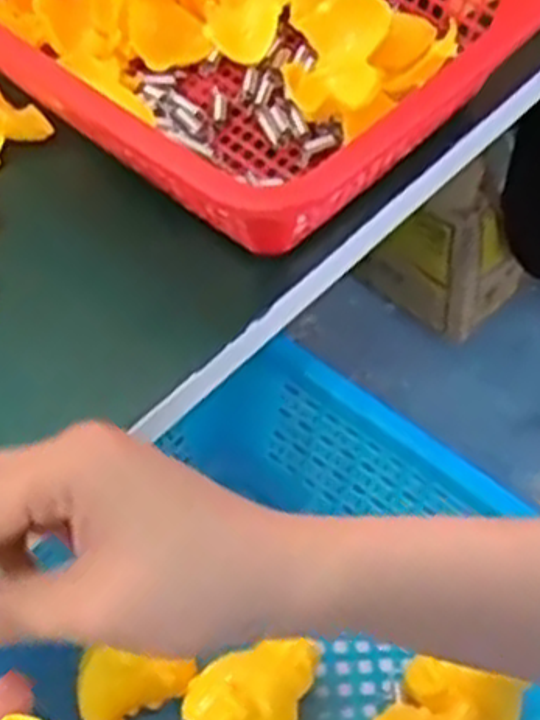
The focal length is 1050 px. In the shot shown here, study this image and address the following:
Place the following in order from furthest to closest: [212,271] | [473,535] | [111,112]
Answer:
1. [212,271]
2. [111,112]
3. [473,535]

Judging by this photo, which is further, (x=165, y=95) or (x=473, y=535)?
(x=165, y=95)

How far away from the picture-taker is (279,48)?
0.554 m

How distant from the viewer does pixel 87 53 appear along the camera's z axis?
0.559 meters

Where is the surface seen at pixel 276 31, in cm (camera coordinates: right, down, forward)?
(0.3, -16.6, 55.6)

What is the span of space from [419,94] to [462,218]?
2.413 ft

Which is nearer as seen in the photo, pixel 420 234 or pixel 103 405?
pixel 103 405

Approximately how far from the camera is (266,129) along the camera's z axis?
529mm

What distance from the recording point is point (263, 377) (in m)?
0.532

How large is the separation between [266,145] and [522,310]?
1.009 meters

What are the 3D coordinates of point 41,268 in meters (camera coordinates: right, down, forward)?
(-0.105, -0.042, 0.485)

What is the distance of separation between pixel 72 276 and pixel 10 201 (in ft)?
0.182

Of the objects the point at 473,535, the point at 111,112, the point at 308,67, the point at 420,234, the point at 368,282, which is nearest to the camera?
the point at 473,535

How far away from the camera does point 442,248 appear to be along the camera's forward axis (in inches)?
50.75

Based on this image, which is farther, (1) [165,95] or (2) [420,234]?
(2) [420,234]

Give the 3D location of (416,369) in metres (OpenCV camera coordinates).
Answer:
(0.193, 0.014, 1.397)

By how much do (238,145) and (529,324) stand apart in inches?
39.56

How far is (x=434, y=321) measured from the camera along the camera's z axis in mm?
1407

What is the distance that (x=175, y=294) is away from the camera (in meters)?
0.495

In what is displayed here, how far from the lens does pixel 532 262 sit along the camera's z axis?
1.276m

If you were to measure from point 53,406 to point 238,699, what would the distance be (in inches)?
6.08

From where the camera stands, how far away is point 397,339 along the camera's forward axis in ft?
4.661

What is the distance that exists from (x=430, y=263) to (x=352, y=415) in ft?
2.755
